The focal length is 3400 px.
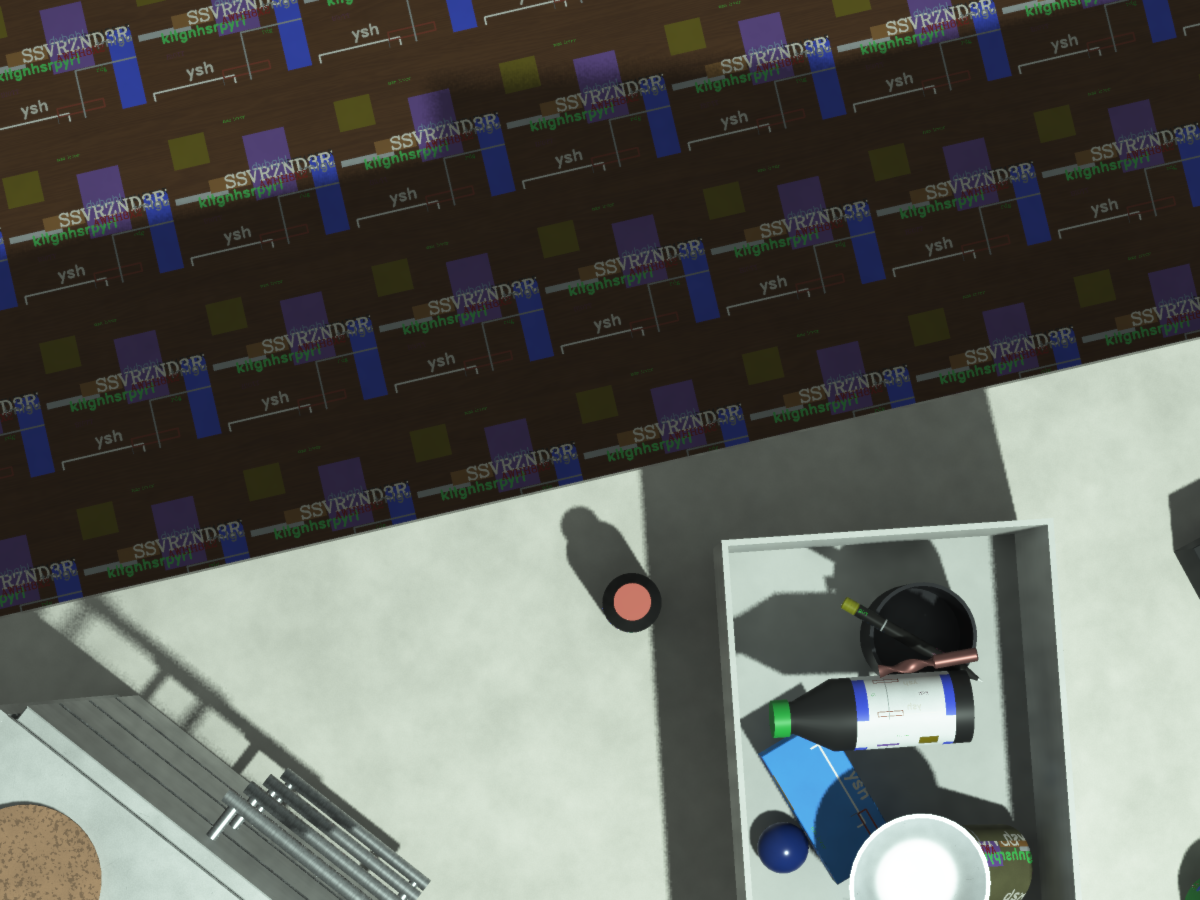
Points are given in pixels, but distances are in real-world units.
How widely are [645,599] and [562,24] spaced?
1060 millimetres

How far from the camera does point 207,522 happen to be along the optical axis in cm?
359.8

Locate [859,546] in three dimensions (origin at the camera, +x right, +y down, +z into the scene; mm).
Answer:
(219, 82, 2875)

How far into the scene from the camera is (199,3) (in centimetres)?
363.1

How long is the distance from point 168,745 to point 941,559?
67.2 centimetres

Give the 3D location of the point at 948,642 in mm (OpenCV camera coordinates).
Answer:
(294, 162, 2866)

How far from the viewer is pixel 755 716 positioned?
286.6 centimetres

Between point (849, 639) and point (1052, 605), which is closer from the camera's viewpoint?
point (1052, 605)

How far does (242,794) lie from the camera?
274.2 cm

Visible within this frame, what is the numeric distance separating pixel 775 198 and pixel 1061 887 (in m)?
1.103

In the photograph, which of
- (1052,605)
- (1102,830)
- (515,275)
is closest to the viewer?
(1052,605)

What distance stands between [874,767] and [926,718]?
0.578 feet

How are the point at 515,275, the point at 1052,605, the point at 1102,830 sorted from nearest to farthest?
the point at 1052,605, the point at 1102,830, the point at 515,275

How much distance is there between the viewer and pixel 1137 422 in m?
2.883

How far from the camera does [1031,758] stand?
286.2cm

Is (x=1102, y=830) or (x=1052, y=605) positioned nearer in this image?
(x=1052, y=605)

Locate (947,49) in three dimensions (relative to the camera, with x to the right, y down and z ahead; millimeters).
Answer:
(371, -427, 3626)

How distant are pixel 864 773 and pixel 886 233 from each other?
2.978 ft

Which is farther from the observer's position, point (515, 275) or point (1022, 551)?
point (515, 275)

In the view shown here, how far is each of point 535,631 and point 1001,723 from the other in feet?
1.314

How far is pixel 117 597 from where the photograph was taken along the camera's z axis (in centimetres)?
287.6

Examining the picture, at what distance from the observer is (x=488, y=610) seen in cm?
287.5

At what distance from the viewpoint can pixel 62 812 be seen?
2294 mm
